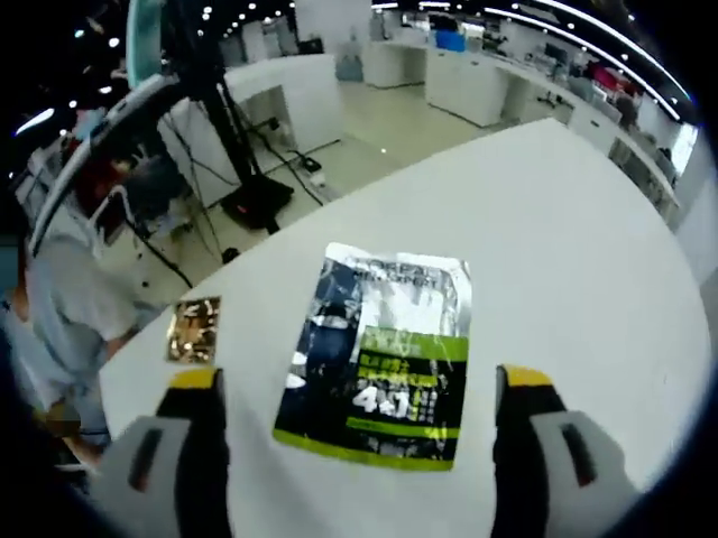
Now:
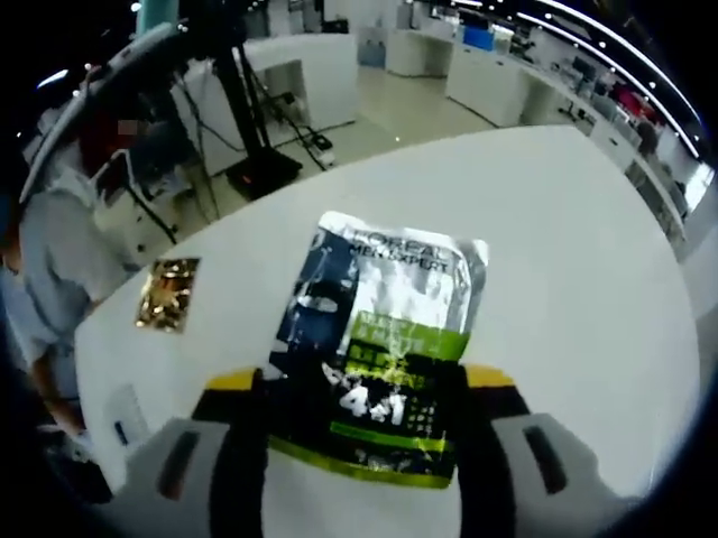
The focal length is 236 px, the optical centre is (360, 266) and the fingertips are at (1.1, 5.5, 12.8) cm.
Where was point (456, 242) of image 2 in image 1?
[443, 261]
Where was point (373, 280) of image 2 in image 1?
[374, 300]
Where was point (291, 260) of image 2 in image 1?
[304, 287]
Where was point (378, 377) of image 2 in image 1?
[385, 379]
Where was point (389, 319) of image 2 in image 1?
[391, 331]
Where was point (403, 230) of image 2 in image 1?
[397, 255]
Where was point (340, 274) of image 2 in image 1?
[346, 296]
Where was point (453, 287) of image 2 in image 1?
[443, 300]
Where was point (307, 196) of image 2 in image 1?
[312, 230]
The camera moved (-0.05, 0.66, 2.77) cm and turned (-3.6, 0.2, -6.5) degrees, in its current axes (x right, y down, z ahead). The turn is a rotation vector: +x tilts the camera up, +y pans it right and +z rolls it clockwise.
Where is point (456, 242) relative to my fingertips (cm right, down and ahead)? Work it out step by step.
In image 1: (443, 261)
Lens distortion: too large to triangulate
Depth ≈ 16.3 cm
Right of the camera ≈ 7.0 cm
Down from the camera ≈ -1.7 cm
From the fingertips = (right, down, depth) - fingertips = (7.0, -1.7, 16.3) - (1.1, 5.5, 12.8) = (5.9, -7.2, 3.5) cm
Would closing now pinch that exact spot? no
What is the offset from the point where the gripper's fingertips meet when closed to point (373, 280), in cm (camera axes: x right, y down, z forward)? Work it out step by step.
In image 1: (374, 300)
Lens distortion: small
With the camera's turn undone = (374, 300) rotated by (3.6, -0.2, 6.5) degrees = (370, 286)
Shift in y = 286 - 280 = 6 px, too small to triangulate
Depth ≈ 14.8 cm
Right of the camera = (x - centre x) · depth / focal length = (373 - 360) · 14.8 / 236 = 0.8 cm
Down from the camera = (y - centre y) · depth / focal length = (280 - 266) · 14.8 / 236 = 0.9 cm
From the fingertips = (right, down, depth) - fingertips = (0.8, 0.9, 14.8) - (1.1, 5.5, 12.8) = (-0.3, -4.6, 2.0) cm
Would closing now pinch that exact spot? no
